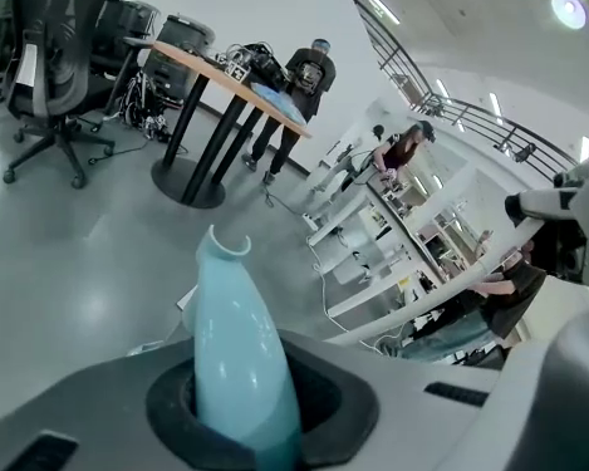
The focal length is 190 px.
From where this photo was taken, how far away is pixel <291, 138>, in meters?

1.99

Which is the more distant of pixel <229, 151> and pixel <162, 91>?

pixel <162, 91>

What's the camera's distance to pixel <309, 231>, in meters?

2.06

